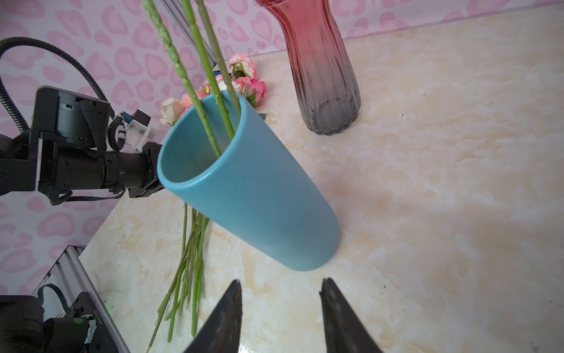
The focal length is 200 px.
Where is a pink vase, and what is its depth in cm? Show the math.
Position in the image: (326, 83)
Opposite edges: (291, 68), (344, 47)
Size in the image = √((344 − 291)² + (68 − 47)²) = 57 px
True size ≈ 7.5 cm
Distance from the camera = focal length × true size ÷ size in the image = 200 × 7.5 ÷ 57 = 26.3 cm
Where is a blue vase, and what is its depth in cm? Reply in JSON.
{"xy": [253, 190], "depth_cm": 12.2}
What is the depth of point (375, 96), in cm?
35.5
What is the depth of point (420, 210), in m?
0.243
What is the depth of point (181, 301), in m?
0.319
